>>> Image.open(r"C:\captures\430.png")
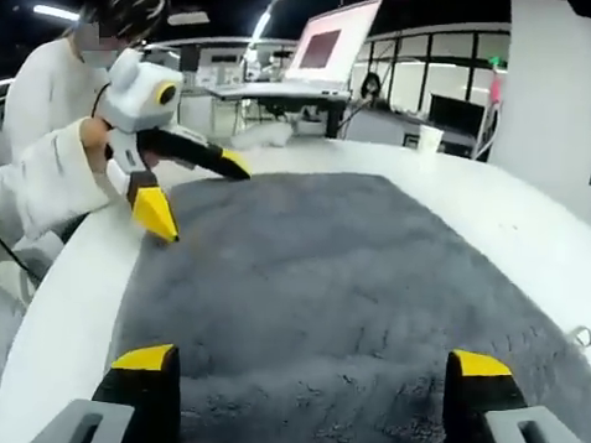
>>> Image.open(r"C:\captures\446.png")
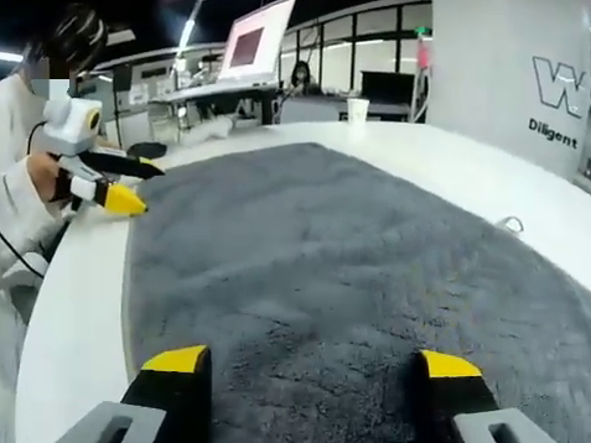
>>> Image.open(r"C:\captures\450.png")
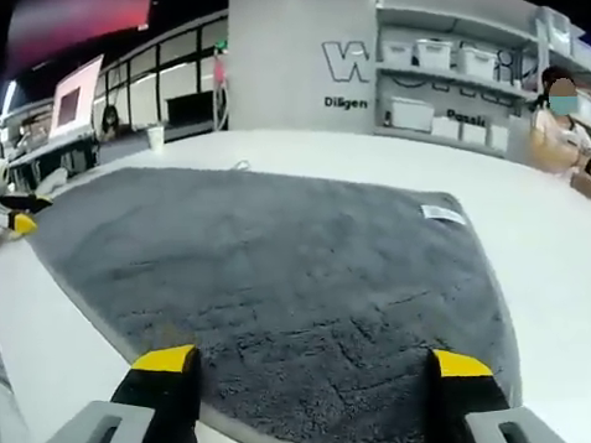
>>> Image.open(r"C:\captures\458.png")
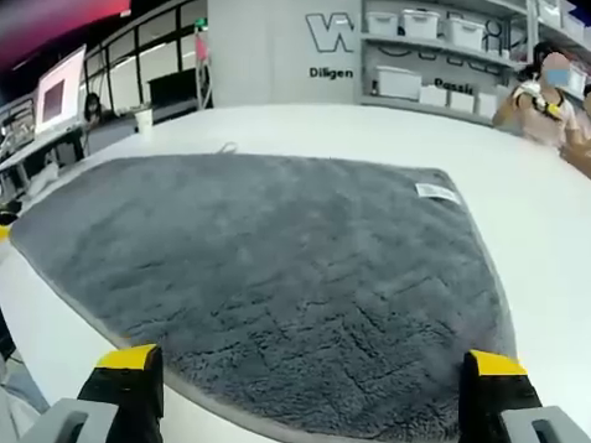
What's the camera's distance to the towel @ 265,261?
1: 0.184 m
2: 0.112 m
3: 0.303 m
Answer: 1
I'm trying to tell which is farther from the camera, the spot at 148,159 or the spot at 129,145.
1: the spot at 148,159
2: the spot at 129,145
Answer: 2
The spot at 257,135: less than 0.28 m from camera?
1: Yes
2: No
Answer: 2
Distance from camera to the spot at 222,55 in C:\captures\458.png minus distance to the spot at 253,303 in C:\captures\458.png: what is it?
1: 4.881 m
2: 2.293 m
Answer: 2
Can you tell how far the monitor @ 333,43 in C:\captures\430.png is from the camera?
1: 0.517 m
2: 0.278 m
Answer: 1
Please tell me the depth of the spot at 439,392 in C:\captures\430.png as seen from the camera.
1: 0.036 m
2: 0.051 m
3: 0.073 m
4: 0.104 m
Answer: 4
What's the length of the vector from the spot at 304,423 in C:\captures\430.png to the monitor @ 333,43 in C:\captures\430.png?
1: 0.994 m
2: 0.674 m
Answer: 2
